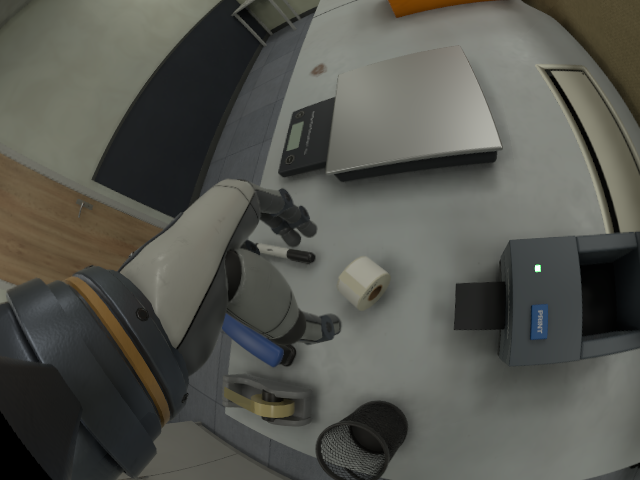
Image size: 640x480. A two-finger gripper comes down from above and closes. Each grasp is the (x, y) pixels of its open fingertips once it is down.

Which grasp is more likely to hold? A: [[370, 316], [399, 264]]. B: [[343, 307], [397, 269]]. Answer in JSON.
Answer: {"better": "B", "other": "slips"}

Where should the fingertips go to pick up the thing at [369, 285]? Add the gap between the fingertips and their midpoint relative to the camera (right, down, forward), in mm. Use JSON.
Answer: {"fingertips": [[346, 311], [385, 255]], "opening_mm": 90, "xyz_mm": [60, 57, 322]}

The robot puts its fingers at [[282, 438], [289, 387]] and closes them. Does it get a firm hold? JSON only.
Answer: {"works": false, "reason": "off_balance"}

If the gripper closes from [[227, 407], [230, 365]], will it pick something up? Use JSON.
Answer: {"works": false, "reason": "slips"}

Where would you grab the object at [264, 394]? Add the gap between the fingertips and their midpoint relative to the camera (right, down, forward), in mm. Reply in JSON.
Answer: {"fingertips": [[258, 419], [262, 370]], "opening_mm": 86, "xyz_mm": [-92, 239, 332]}

